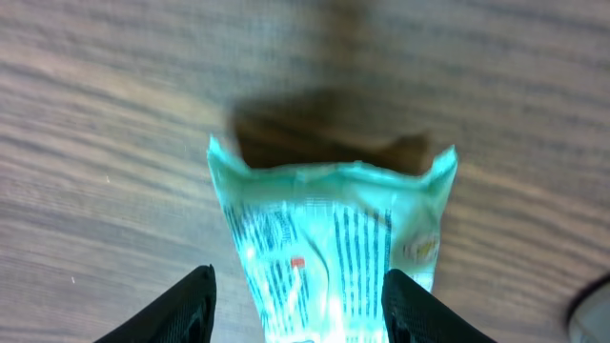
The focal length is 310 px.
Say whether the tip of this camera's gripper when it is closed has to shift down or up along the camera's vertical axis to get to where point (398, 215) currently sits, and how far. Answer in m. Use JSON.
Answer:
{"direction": "up", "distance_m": 0.020}

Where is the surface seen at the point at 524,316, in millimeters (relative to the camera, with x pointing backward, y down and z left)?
(-152, 73, -111)

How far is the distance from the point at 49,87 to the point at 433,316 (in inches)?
5.50

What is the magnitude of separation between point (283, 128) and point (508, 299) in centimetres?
13.6

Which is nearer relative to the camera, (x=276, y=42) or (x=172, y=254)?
(x=276, y=42)

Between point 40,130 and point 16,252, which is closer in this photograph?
point 40,130

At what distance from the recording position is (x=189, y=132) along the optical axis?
0.377ft

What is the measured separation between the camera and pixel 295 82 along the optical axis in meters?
0.10

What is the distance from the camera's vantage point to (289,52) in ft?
0.33

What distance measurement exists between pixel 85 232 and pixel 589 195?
21.3 centimetres

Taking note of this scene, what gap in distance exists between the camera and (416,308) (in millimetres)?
69

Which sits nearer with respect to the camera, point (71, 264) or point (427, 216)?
point (427, 216)

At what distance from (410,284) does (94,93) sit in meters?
0.12

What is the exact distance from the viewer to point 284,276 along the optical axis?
0.11 m

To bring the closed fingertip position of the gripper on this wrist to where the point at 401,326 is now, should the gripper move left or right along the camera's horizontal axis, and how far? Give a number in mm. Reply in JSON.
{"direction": "right", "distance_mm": 26}

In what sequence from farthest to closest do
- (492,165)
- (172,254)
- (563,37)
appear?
(172,254) > (492,165) > (563,37)

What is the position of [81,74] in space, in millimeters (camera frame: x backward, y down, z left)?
(-107, -33, 77)

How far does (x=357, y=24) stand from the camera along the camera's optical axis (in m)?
0.09

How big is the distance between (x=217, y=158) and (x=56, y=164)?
0.07 metres

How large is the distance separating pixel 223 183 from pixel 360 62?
60 millimetres

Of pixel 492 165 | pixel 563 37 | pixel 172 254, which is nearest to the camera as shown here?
pixel 563 37

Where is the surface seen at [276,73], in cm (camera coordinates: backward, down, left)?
(-10.3, -3.2, 0.8)

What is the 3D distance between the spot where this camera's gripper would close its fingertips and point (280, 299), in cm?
2.4

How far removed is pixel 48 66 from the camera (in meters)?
0.11

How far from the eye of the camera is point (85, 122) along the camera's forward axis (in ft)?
0.38

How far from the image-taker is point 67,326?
0.586 feet

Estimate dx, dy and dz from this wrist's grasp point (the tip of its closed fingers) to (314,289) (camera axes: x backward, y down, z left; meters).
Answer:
(-0.016, 0.008, -0.004)
